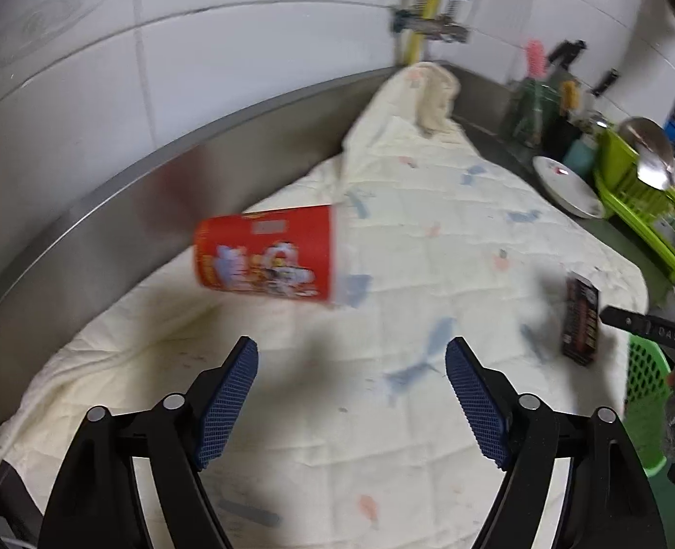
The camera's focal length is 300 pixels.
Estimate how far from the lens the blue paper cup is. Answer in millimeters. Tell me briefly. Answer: No blue paper cup in view, so I can't say.
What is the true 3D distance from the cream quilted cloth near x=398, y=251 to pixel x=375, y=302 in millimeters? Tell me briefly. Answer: The vector from the cream quilted cloth near x=398, y=251 to pixel x=375, y=302 has a length of 70mm.
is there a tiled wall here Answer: yes
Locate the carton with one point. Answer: x=580, y=321
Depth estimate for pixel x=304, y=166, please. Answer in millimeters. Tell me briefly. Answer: Seen from the camera, pixel x=304, y=166 lies at a depth of 342mm.
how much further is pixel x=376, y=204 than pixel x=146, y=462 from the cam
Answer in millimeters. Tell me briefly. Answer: Pixel x=376, y=204 sits deeper in the scene than pixel x=146, y=462, by 188mm.
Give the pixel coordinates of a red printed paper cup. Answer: x=265, y=255
